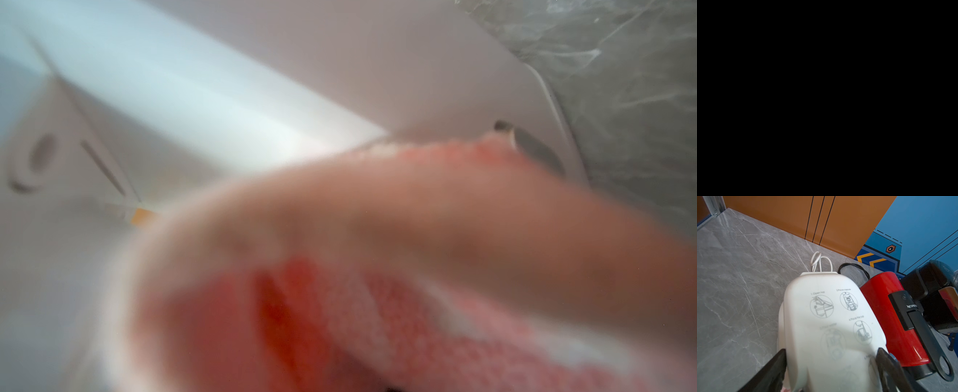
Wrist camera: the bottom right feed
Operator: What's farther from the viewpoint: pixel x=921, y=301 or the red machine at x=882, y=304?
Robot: pixel x=921, y=301
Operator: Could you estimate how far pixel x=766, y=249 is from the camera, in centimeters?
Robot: 40 centimeters
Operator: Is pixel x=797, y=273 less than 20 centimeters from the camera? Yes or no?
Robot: no
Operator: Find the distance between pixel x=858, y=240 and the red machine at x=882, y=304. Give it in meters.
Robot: 0.38 meters
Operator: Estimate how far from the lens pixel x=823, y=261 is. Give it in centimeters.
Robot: 48 centimeters
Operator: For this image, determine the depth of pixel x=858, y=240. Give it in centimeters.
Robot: 52 centimeters
